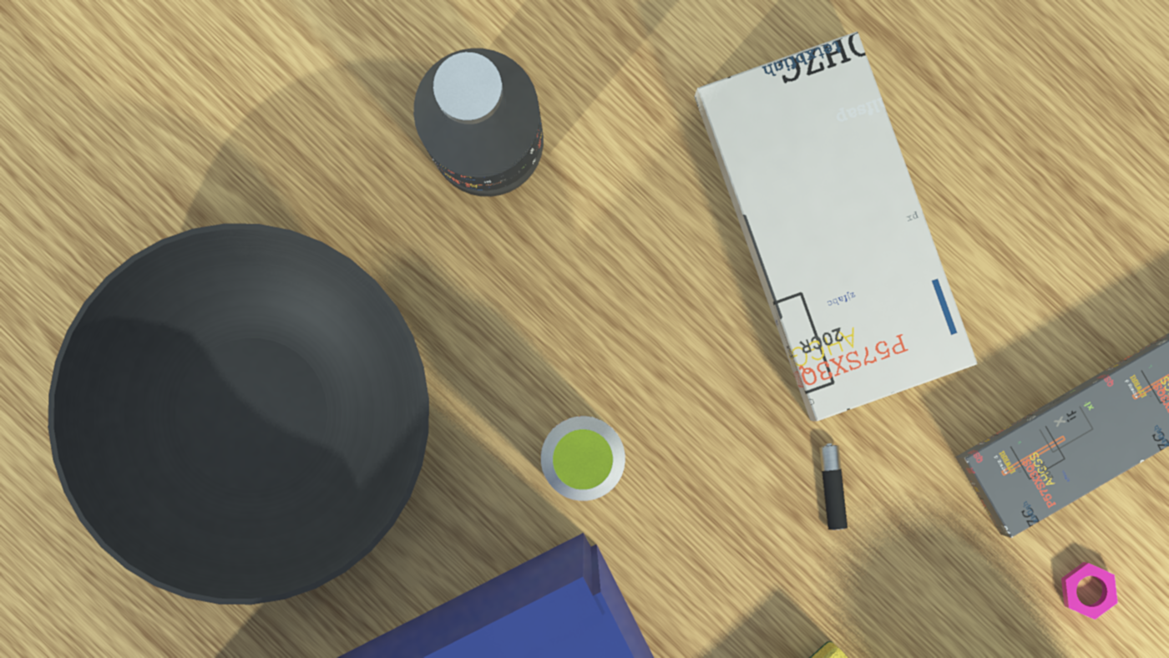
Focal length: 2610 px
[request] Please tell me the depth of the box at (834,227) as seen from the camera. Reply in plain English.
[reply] From where the picture was taken, the box at (834,227) is about 1.34 m away.
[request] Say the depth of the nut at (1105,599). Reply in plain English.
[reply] The camera sees the nut at (1105,599) at a depth of 1.36 m.
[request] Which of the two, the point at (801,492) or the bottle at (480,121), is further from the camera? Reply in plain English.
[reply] Ranking the point at (801,492) and the bottle at (480,121) by depth, the farther comes out as the point at (801,492).
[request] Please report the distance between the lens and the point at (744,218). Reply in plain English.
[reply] From the lens, the point at (744,218) is about 1.34 m away.
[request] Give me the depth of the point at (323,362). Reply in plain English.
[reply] The camera is separated from the point at (323,362) by 1.37 m.
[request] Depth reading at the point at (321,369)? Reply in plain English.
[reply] Looking through the camera, the point at (321,369) is about 1.37 m away.
